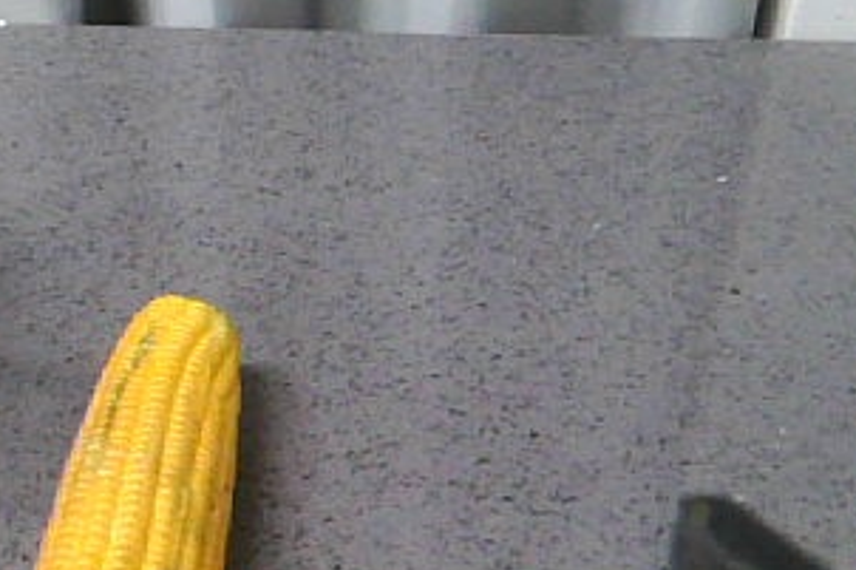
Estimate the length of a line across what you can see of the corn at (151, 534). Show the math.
Physical size ≈ 4.7 cm
Opposite edges: (56, 505), (221, 555)
Size in the image = √((221 − 56)² + (555 − 505)²) = 172 px
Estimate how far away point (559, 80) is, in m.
0.646
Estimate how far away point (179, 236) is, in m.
0.556
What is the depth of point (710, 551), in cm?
9.5
